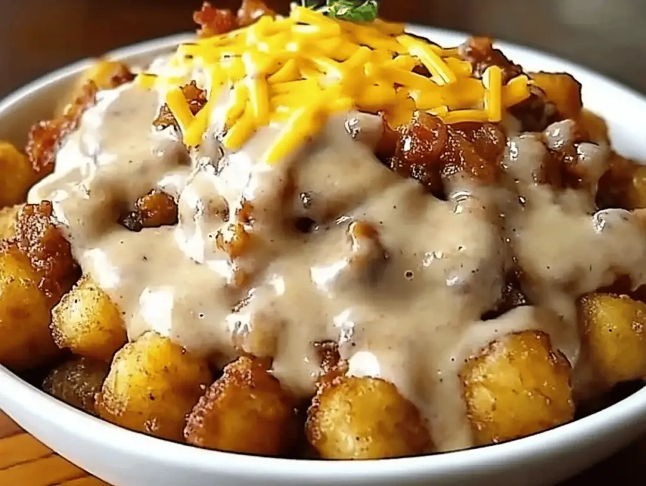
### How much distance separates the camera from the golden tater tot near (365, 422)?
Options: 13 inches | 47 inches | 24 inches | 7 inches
13 inches

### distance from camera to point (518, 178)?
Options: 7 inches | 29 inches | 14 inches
14 inches

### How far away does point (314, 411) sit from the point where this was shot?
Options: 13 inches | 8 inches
13 inches

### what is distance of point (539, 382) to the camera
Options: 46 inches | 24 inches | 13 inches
13 inches

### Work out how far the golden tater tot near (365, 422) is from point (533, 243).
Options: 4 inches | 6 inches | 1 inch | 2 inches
2 inches

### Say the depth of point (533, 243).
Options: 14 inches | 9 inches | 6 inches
14 inches

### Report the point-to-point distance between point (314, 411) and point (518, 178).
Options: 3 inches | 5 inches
3 inches

